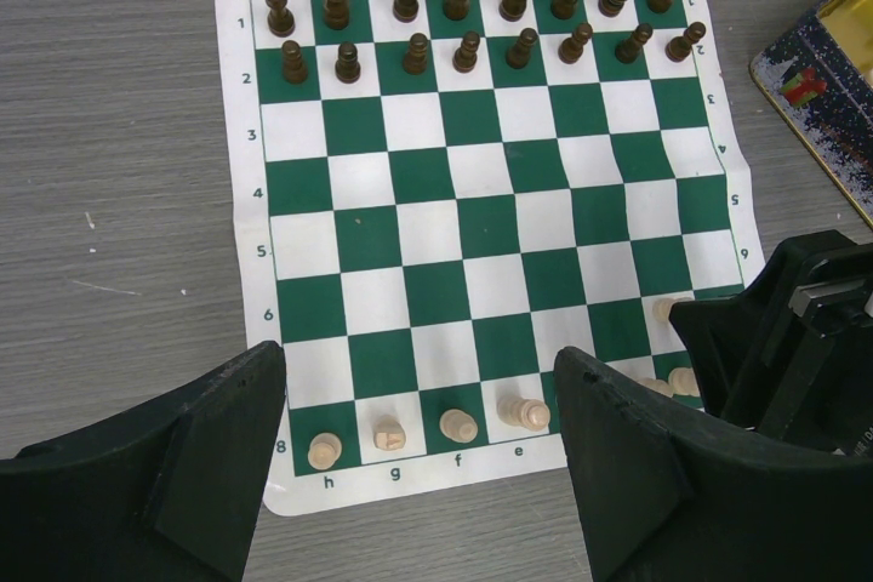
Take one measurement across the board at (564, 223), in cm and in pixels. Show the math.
Actual size ≈ 33.2 cm
Edges: (239, 259), (750, 203)
Size in pixels = sqrt((750 - 239)^2 + (259 - 203)^2) = 514 px
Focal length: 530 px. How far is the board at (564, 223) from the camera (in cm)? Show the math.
Distance from the camera = focal length * actual size / size in pixels = 530 * 33.2 / 514 = 34.2 cm
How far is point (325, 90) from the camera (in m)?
0.324
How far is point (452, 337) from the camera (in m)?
0.311
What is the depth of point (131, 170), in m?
0.303
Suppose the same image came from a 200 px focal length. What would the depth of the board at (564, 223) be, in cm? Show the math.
Distance from the camera = focal length * actual size / size in pixels = 200 * 33.2 / 514 = 12.9 cm
